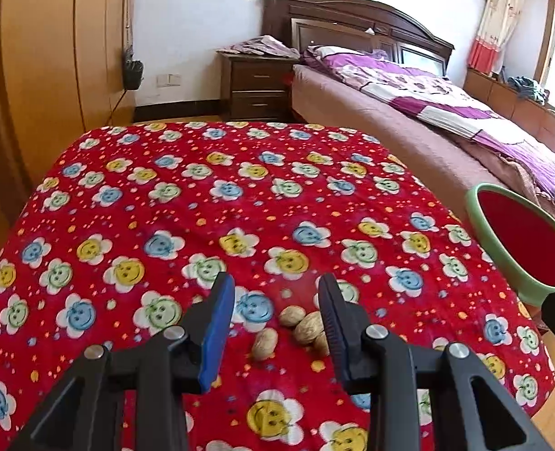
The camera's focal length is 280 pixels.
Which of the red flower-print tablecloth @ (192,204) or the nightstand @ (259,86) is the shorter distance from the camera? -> red flower-print tablecloth
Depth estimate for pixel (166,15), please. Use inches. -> 52.3
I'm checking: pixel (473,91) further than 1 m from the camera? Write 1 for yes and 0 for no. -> 1
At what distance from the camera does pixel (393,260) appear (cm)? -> 26.0
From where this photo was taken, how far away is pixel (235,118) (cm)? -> 168.4
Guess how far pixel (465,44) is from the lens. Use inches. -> 84.0
